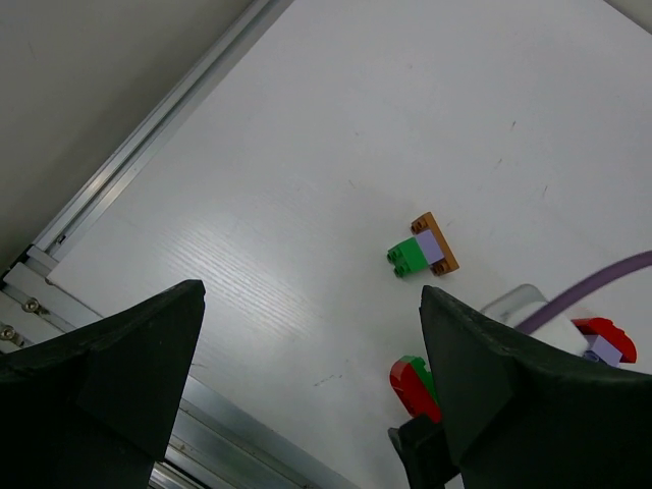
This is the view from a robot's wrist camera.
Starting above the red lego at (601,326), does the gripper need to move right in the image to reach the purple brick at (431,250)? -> no
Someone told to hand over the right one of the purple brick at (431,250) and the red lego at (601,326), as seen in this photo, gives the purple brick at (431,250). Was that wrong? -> yes
